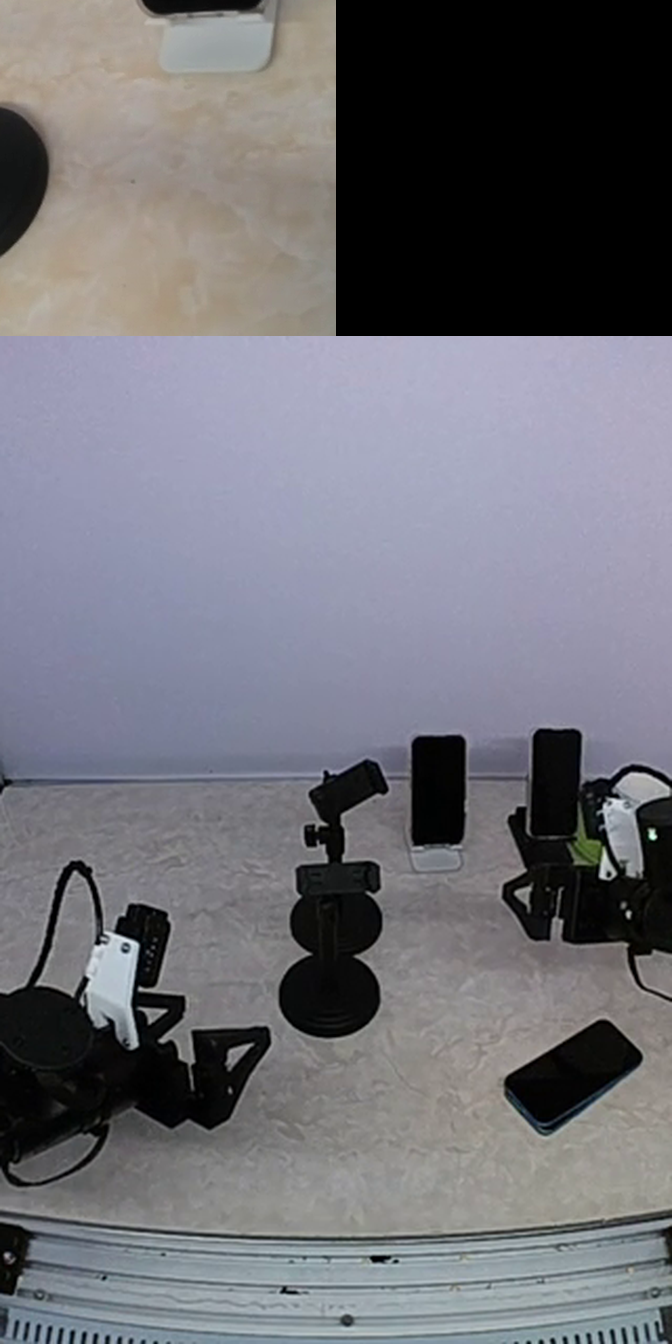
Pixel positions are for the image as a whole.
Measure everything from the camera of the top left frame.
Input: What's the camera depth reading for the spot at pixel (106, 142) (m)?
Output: 0.337 metres
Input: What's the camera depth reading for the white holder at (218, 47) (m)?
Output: 0.342 metres
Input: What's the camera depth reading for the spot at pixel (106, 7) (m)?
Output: 0.397 metres
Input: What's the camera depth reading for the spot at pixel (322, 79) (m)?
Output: 0.318 metres
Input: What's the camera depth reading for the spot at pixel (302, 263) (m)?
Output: 0.270 metres
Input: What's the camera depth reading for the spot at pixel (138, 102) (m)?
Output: 0.346 metres
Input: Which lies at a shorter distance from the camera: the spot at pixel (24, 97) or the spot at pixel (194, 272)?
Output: The spot at pixel (194, 272)
